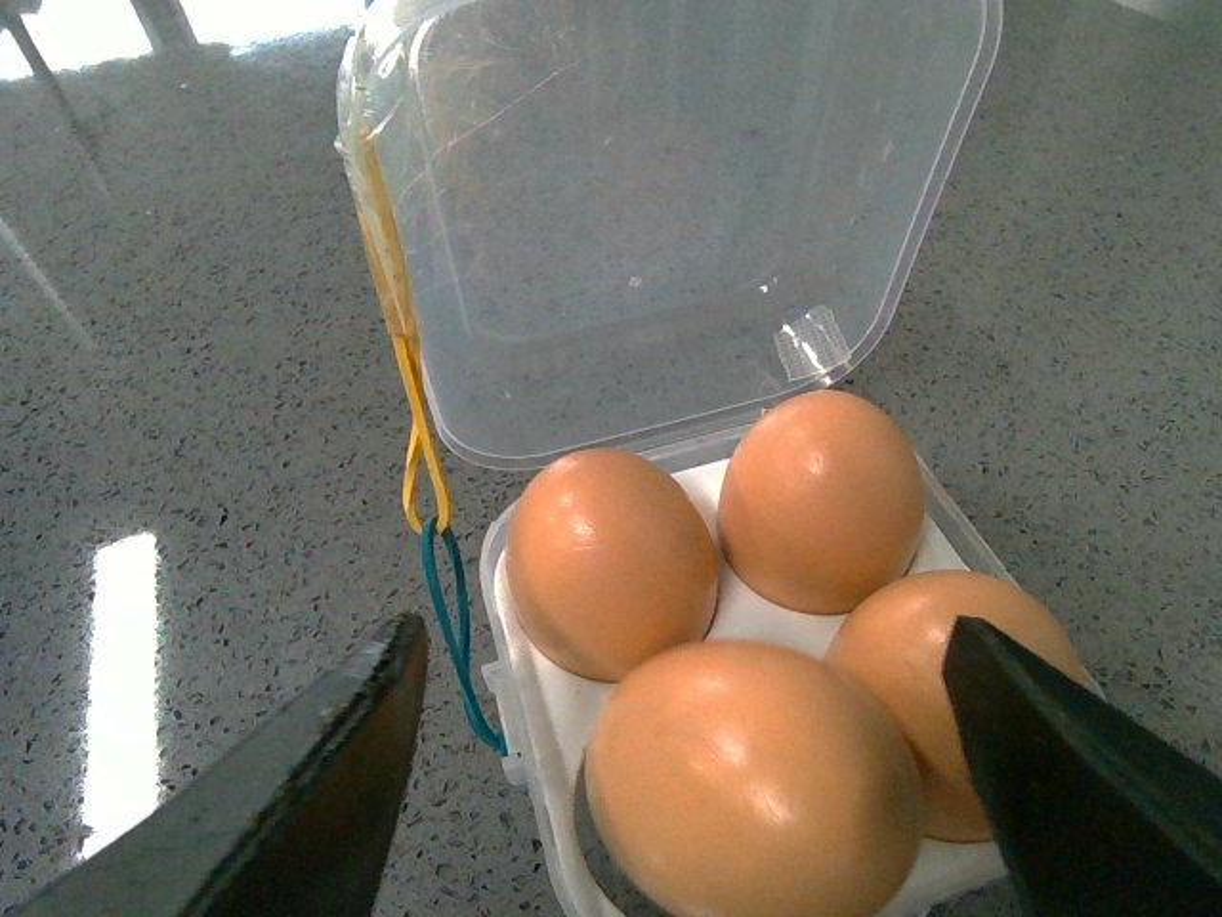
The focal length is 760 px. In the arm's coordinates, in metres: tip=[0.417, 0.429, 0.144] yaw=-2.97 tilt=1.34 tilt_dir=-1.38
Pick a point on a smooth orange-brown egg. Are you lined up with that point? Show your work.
Smooth orange-brown egg: at (753, 784)
Where the gripper would land if it went straight down: (670, 707)
Error right in the picture ≈ 0.010 m
Error up in the picture ≈ -0.012 m
Picture right, in the arm's axes = (cos(yaw), sin(yaw)) = (cos(-2.97), sin(-2.97)) = (-0.985, -0.171)
Picture up, in the arm's axes = (-sin(yaw), cos(yaw)) = (0.171, -0.985)
Move = error right · picture right + error up · picture up = 0.010 · (-0.985, -0.171) + (-0.012) · (0.171, -0.985) = (-0.012, 0.010) m
Goal = tip + move = (0.417, 0.429) + (-0.012, 0.010) = (0.405, 0.439) m
Length of the move = √((-0.012)² + 0.010²) = 0.016 m
Lined up (within 0.02 m)? 0.016 < 0.02, so yes
